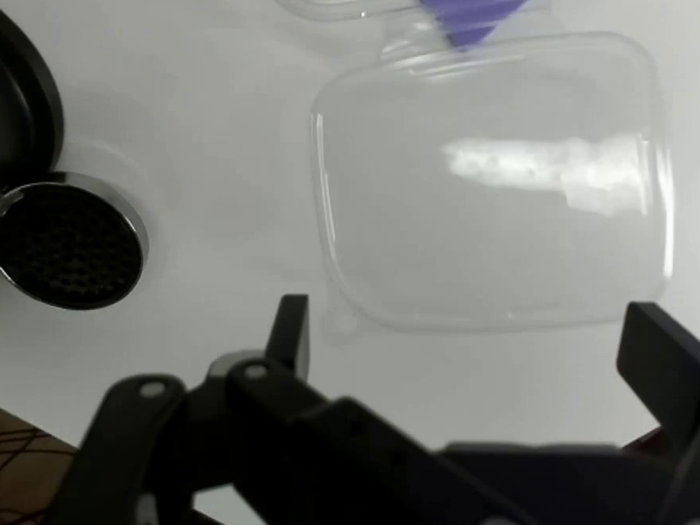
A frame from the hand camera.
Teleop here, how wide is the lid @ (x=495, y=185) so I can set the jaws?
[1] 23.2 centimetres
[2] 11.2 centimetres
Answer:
1
